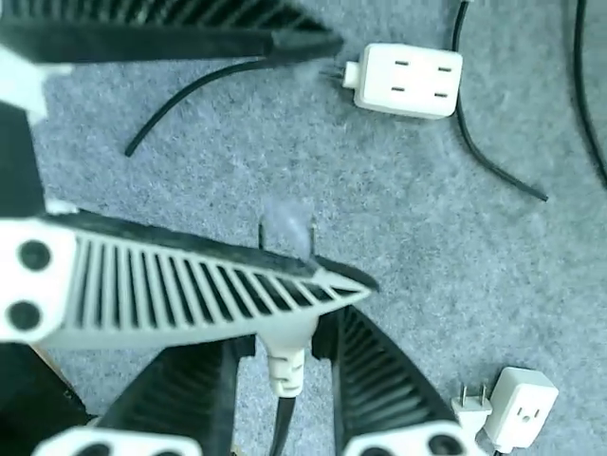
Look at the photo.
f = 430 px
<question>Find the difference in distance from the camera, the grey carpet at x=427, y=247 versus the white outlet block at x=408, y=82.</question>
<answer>4.2 centimetres</answer>
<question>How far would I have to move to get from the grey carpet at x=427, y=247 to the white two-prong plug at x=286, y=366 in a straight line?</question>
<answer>15.7 centimetres</answer>
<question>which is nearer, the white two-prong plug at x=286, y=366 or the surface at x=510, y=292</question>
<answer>The white two-prong plug at x=286, y=366</answer>
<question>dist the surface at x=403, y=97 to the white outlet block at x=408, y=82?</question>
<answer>0.7 centimetres</answer>
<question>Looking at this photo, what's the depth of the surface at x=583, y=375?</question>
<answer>28.5 centimetres</answer>
